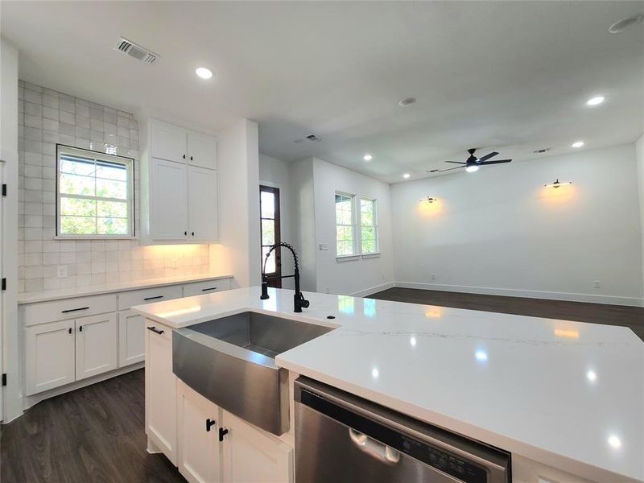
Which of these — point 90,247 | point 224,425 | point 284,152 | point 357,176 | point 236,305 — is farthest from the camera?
point 357,176

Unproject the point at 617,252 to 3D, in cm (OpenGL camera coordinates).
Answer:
(539, -20, -489)

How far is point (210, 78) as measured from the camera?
2.62 m

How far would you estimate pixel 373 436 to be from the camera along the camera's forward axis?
27.9 inches

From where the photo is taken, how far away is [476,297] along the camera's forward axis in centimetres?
588

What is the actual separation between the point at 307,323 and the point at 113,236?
2.90 m

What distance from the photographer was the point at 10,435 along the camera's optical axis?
189 cm

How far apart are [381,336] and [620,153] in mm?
6664

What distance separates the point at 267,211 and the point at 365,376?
14.3 feet

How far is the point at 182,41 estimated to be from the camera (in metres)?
2.13

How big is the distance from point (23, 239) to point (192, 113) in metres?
2.10

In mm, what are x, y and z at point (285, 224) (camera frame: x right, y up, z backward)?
(-707, 334, -5176)

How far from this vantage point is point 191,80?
8.68ft

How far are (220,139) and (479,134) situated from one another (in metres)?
3.93

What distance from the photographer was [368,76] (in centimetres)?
269

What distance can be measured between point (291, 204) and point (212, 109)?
2405 millimetres

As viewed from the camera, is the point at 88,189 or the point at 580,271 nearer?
the point at 88,189

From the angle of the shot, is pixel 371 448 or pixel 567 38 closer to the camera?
pixel 371 448

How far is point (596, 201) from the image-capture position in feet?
16.5

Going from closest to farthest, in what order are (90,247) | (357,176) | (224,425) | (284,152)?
(224,425) < (90,247) < (284,152) < (357,176)

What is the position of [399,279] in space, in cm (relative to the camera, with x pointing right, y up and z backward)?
(218, -107, -753)

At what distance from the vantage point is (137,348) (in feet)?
9.25

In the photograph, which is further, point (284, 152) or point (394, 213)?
point (394, 213)
